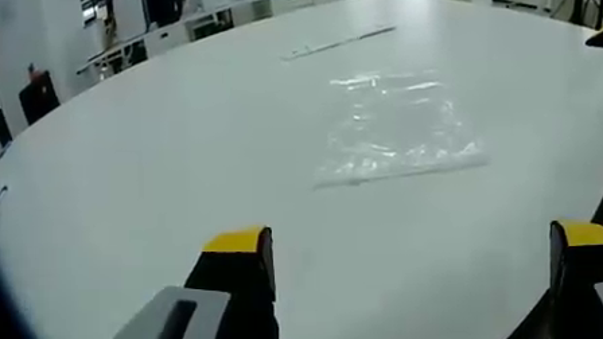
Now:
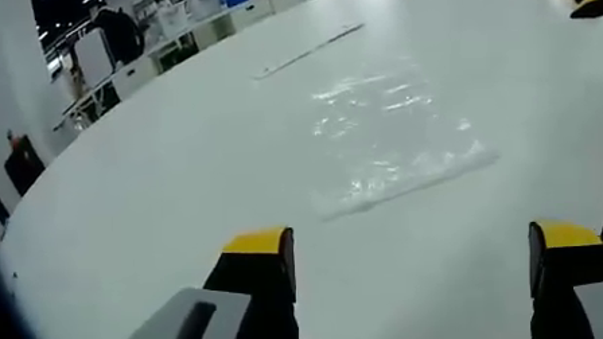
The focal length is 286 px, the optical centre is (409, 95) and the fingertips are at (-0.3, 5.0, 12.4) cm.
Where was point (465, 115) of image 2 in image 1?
[470, 119]
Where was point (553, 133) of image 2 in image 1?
[551, 148]
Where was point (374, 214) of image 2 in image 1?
[363, 190]
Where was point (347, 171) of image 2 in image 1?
[350, 151]
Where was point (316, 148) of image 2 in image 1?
[327, 127]
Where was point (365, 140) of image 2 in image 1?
[373, 126]
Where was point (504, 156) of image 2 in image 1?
[496, 161]
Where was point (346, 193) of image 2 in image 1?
[342, 168]
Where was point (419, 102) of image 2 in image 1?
[432, 102]
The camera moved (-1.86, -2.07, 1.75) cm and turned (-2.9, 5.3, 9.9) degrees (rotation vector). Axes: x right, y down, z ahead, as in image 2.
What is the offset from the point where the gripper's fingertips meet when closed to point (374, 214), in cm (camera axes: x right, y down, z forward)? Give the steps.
Match in image 1: (363, 190)
Lens distortion: too large to triangulate
Depth ≈ 22.5 cm
Right of the camera ≈ -2.9 cm
Down from the camera ≈ 10.0 cm
Offset = (right, down, depth) − fingertips = (-2.9, 10.0, 22.5) − (-0.3, 5.0, 12.4) = (-2.6, 5.0, 10.1) cm
Is that point where the fingertips would close? no
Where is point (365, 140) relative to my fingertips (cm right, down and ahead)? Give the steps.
Match in image 1: (373, 126)
Lens distortion: small
With the camera's turn undone = (373, 126) rotated by (2.9, -5.3, -9.9) degrees = (351, 120)
Disparity in y = 120 − 140 = -20 px
Pixels from centre = 120 − 95 = 25 px
Depth = (focal length × move down − pixels from centre × move ahead) ÷ disparity = (286 × (-2.07) − 25 × 1.75) ÷ (-20) = (-592.02 − 43.75) ÷ (-20) = -635.77 ÷ (-20) = 31.8 cm
Right of the camera = (x − centre x) × depth ÷ focal length = (365 − 409) × 31.8 ÷ 286 = -4.9 cm
Down from the camera = (y − centre y) × depth ÷ focal length = (140 − 95) × 31.8 ÷ 286 = 5.0 cm
Offset = (right, down, depth) − fingertips = (-4.9, 5.0, 31.8) − (-0.3, 5.0, 12.4) = (-4.6, 0.0, 19.4) cm
Is that point where the fingertips would close? no
